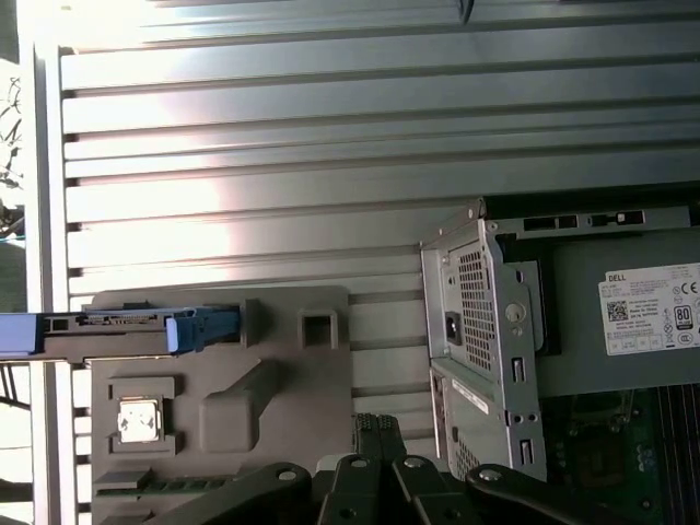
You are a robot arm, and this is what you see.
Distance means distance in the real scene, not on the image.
Q1. What is the Euclidean distance between the spot at pixel <473, 448> and the spot at pixel <316, 135>?
A1. Roughly 11.0 inches

Q2. How far apart, point to point, are the spot at pixel <174, 346> and the spot at pixel <380, 303>?
A2. Roughly 7.9 inches

Q3. How far back from the lens is the spot at pixel <43, 403>?
A3. Roughly 14.3 inches

Q4. If I'm looking through this camera, how far away is the spot at pixel <150, 457>?
A4. Roughly 13.7 inches

Q5. Who's farther from the camera here, the spot at pixel <316, 135> or the spot at pixel <473, 448>?
A5. The spot at pixel <316, 135>

